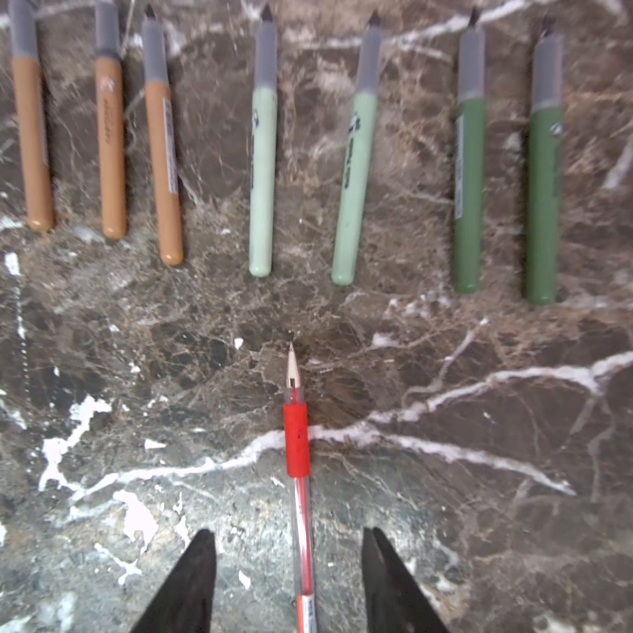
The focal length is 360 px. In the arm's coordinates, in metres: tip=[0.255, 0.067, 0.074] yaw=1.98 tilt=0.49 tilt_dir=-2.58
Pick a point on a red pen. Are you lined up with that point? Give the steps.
Red pen: at (295, 410)
Spot straight below the gripper: (307, 444)
Offset right in the picture ≈ -0.006 m
Offset up in the picture ≈ 0.014 m
Picture right, in the arm's axes = (cos(yaw), sin(yaw)) = (cos(1.98), sin(1.98)) = (-0.398, 0.917)
Picture up, in the arm's axes = (-sin(yaw), cos(yaw)) = (-0.917, -0.398)
Move = offset right × picture right + offset up × picture up = -0.006 × (-0.398, 0.917) + 0.014 × (-0.917, -0.398) = (-0.010, -0.011) m
Goal = tip + move = (0.255, 0.067) + (-0.010, -0.011) = (0.245, 0.056) m
Distance to move = √((-0.010)² + (-0.011)²) = 0.015 m
Lined up (within 0.02 m)? 0.015 < 0.02, so yes
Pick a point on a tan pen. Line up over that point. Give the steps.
Tan pen: at (24, 108)
Spot straight below the gripper: (307, 444)
Offset right in the picture ≈ -0.141 m
Offset up in the picture ≈ 0.146 m
Picture right, in the arm's axes = (cos(yaw), sin(yaw)) = (cos(1.98), sin(1.98)) = (-0.398, 0.917)
Picture up, in the arm's axes = (-sin(yaw), cos(yaw)) = (-0.917, -0.398)
Move = offset right × picture right + offset up × picture up = -0.141 × (-0.398, 0.917) + 0.146 × (-0.917, -0.398) = (-0.078, -0.187) m
Goal = tip + move = (0.255, 0.067) + (-0.078, -0.187) = (0.177, -0.120) m
Distance to move = √((-0.078)² + (-0.187)²) = 0.203 m
Lined up before moving (within 0.02 m)? 0.203 ≥ 0.02, so no
